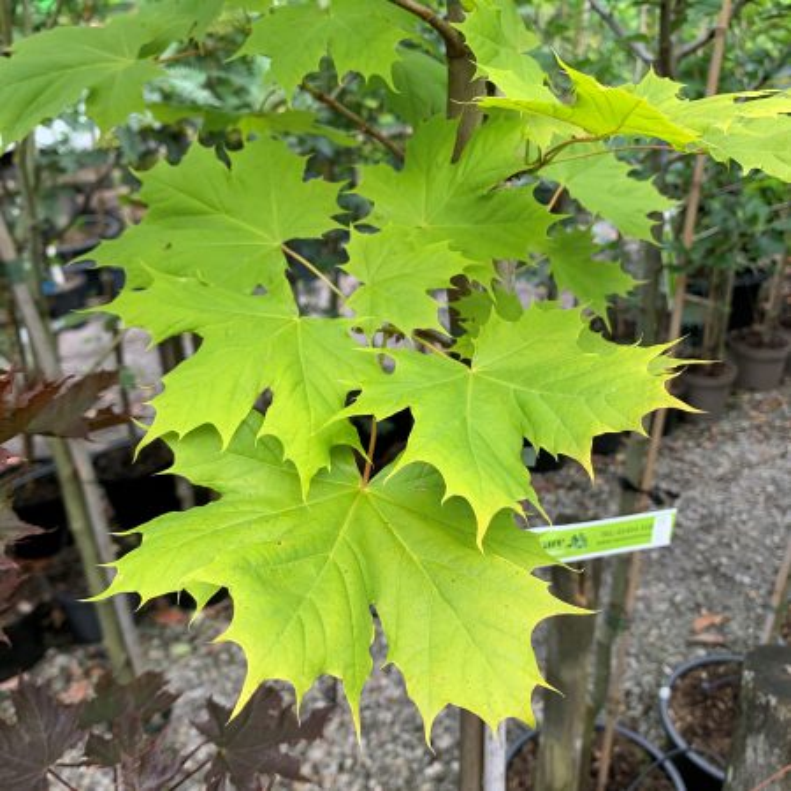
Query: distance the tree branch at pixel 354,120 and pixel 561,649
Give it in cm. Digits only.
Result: 26
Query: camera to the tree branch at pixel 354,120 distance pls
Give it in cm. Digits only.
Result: 54
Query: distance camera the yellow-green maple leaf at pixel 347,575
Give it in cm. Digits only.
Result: 42
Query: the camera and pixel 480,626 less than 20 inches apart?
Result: Yes.
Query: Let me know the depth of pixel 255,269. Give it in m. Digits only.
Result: 0.50
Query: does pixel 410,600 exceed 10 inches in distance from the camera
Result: Yes.
